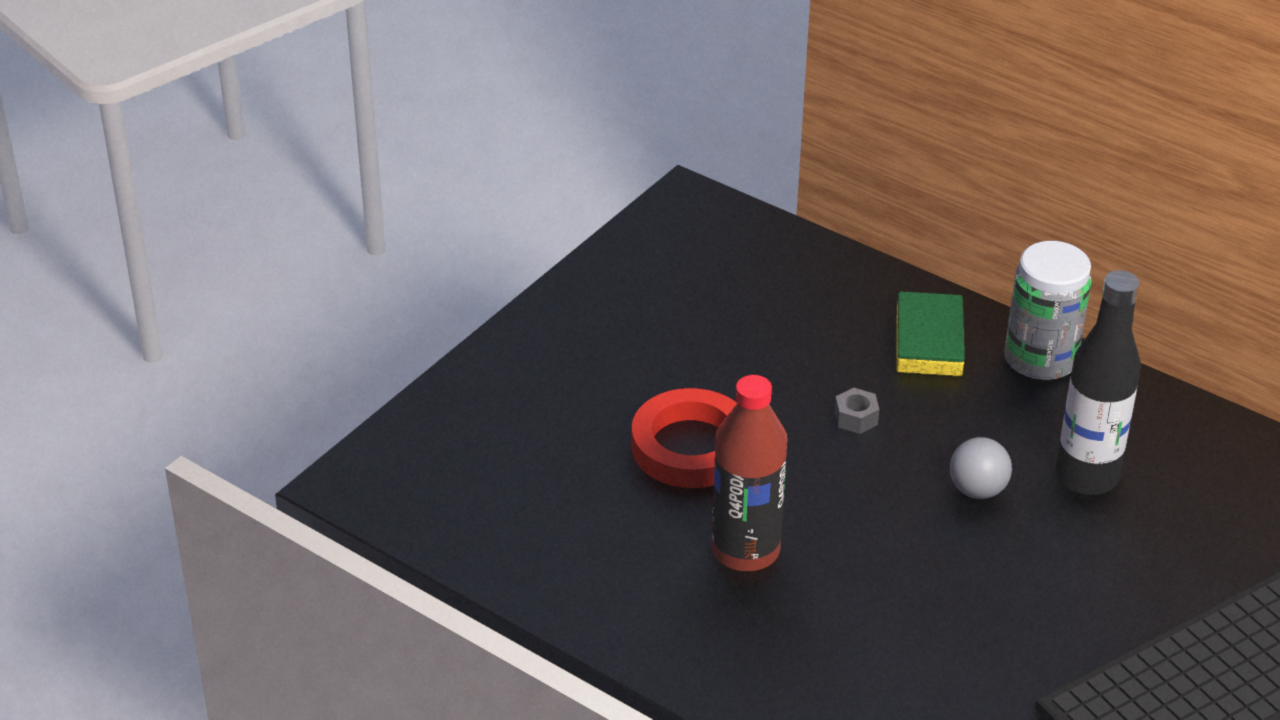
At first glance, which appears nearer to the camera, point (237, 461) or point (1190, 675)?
point (1190, 675)

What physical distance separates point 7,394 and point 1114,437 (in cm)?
168.1

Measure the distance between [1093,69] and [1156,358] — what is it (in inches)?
14.46

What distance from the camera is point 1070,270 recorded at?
2.22 meters

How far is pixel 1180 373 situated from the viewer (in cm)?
266.5

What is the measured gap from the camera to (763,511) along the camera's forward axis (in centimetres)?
204.7

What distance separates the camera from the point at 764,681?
1.99 metres

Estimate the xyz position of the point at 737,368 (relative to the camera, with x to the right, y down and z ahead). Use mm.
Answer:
(96, 8, 2304)

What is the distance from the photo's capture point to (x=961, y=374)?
2.29 metres

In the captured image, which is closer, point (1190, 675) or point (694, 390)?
point (1190, 675)

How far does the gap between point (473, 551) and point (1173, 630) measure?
0.62 m

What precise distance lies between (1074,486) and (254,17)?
1403 mm

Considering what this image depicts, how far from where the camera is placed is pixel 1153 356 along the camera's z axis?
267.6 centimetres

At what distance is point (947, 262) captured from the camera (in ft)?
9.15

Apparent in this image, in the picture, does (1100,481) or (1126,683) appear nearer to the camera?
(1126,683)

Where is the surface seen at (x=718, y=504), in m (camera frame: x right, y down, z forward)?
(0.069, 0.128, 2.061)

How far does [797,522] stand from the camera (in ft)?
7.02
